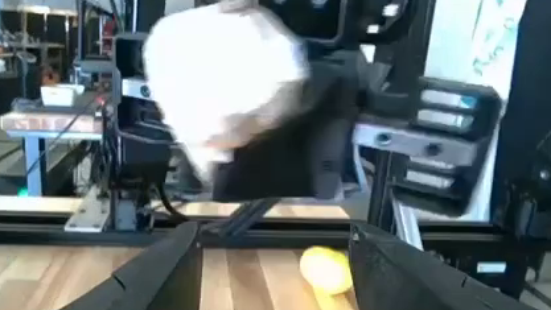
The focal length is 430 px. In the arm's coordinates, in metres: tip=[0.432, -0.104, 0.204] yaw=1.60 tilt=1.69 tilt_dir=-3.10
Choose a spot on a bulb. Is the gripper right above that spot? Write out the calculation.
Bulb: pixel (325, 269)
Where the gripper would land: below the image
Error right in the image ≈ 0.092 m
Error up in the image ≈ 0.337 m
Image right, in the arm's axes = (cos(yaw), sin(yaw)) = (cos(1.60), sin(1.60)) = (-0.029, 1.000)
Image up, in the arm's axes = (-sin(yaw), cos(yaw)) = (-1.000, -0.029)
Move = error right × image right + error up × image up = 0.092 × (-0.029, 1.000) + 0.337 × (-1.000, -0.029) = (-0.340, 0.082) m
New position = tip + move = (0.432, -0.104) + (-0.340, 0.082) = (0.092, -0.022) m
Distance to move = √((-0.340)² + 0.082²) = 0.350 m
Lined up (within 0.02 m)? 0.350 ≥ 0.02, so no
